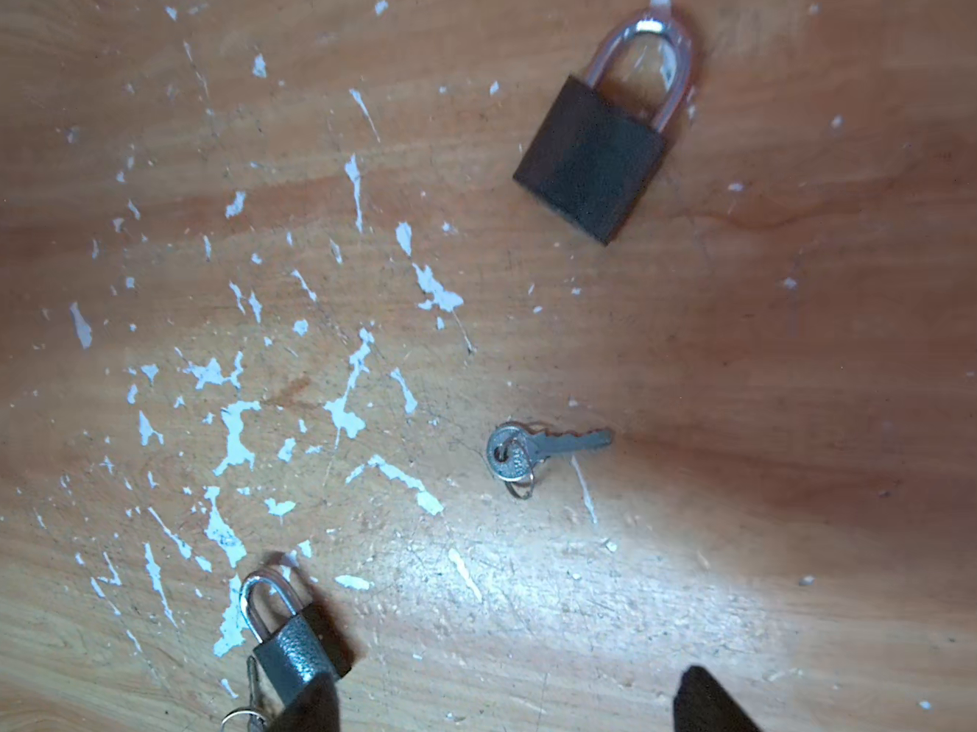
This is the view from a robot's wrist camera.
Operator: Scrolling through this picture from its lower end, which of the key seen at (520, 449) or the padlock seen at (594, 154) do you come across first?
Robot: The key.
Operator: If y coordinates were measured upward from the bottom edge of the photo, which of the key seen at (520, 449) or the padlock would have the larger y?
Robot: The padlock.
